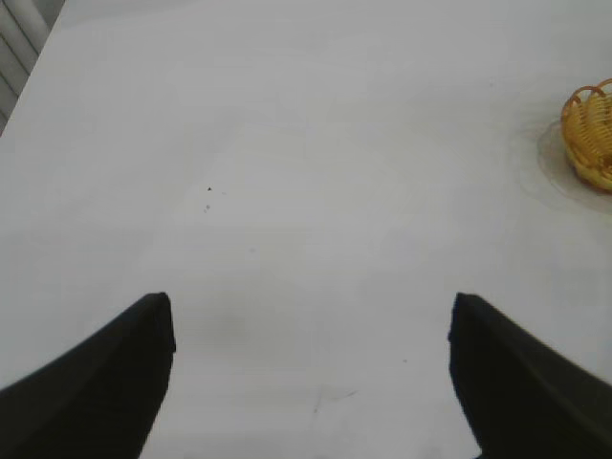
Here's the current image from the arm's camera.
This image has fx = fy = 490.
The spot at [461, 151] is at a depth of 45.3 centimetres.
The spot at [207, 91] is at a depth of 49.2 centimetres.
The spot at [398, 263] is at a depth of 38.5 centimetres.
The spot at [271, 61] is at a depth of 52.0 centimetres.
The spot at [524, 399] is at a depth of 8.6 centimetres.
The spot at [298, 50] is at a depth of 53.2 centimetres.
